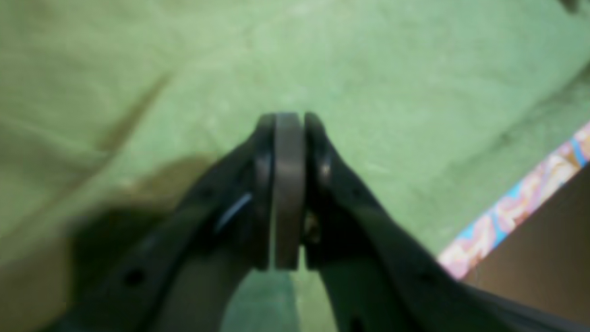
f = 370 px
Where along the depth axis is the t-shirt at <189, 14>, counting from the camera?
[1] 319 millimetres
[2] 147 millimetres
[2]
How far into the scene is the surface at <197, 36>, counting from the camera?
[1] 235 millimetres
[2] 93 millimetres
[3] 58 millimetres
[4] 148 millimetres
[4]
Distance between the t-shirt at <189, 14> and the surface at <358, 145> please
[1] 737 millimetres
[2] 94 millimetres
[3] 371 millimetres
[4] 186 millimetres
[2]
Which object, the surface at <479, 34> or the surface at <106, 297>, has more distance to the camera?
[1] the surface at <479, 34>
[2] the surface at <106, 297>
[1]
Guess how far the surface at <392, 269> is from the lens.
[1] 65 millimetres
[2] 110 millimetres
[3] 39 millimetres
[1]
How far do you reckon the surface at <246, 114> is from the surface at <203, 131>?
[1] 31 millimetres
[2] 51 millimetres
[3] 19 millimetres
[3]
Can you tell how far the surface at <358, 145> is from the camera?
[1] 175 millimetres
[2] 85 millimetres
[3] 59 millimetres
[4] 122 millimetres
[1]
